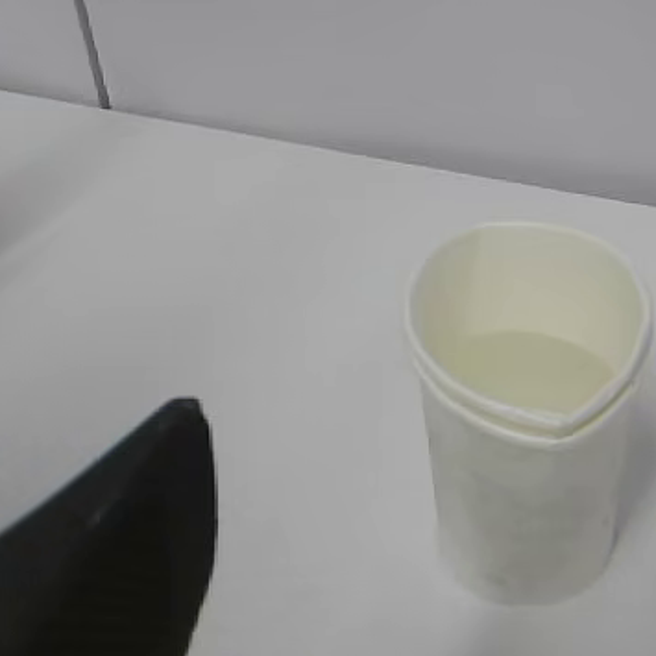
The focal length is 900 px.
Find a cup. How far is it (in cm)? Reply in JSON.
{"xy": [527, 440], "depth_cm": 20.3}
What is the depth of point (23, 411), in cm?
33.7
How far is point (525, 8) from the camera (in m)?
0.421
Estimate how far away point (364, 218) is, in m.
0.437
